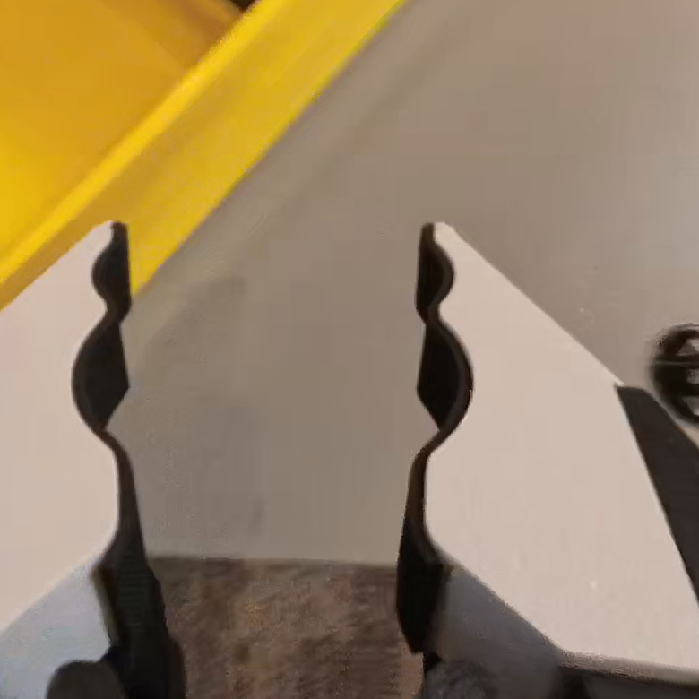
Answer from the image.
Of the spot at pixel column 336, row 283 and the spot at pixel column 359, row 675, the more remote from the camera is the spot at pixel column 359, row 675.
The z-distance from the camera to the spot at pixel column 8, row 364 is 92 mm.
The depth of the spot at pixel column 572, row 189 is 261 mm.
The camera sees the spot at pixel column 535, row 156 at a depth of 263 mm.
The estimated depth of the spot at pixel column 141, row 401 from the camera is 233 mm.
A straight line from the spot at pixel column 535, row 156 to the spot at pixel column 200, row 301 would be 130 mm long.
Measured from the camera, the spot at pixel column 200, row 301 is 241 mm away.
